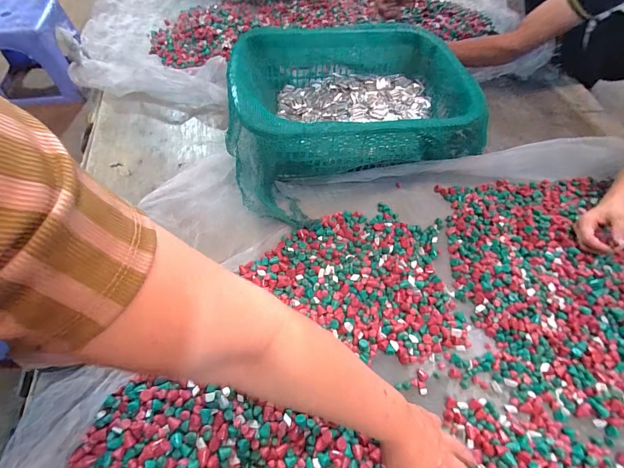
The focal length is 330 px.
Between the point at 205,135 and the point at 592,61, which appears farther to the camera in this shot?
the point at 592,61

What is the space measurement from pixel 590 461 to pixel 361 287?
36.7 cm

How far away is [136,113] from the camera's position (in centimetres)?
78.5

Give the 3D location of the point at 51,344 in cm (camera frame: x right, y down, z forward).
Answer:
(-12.1, 5.1, 15.4)

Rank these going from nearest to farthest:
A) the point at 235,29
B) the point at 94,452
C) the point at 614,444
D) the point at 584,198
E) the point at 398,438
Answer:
the point at 398,438 < the point at 94,452 < the point at 614,444 < the point at 584,198 < the point at 235,29

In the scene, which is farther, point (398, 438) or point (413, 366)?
point (413, 366)

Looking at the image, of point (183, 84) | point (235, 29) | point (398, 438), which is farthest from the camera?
point (235, 29)

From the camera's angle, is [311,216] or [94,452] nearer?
[94,452]

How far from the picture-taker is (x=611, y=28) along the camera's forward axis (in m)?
0.81

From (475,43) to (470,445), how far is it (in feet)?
2.89

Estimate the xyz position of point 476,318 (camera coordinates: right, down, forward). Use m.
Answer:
(0.267, 0.137, 0.538)

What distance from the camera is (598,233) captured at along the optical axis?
0.57m

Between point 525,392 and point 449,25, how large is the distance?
105.9 centimetres

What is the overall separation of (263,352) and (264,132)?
39.6cm

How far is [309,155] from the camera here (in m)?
0.62

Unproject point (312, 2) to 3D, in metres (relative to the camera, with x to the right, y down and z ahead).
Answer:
(0.002, -0.765, 1.090)

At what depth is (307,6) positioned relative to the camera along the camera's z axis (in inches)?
43.32

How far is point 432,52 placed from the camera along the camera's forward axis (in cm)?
72.1

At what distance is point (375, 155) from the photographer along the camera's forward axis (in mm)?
652

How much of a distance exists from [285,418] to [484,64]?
0.96m

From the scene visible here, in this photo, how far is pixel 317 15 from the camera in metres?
1.08

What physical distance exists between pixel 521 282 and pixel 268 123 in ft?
1.62

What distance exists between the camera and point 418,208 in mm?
656
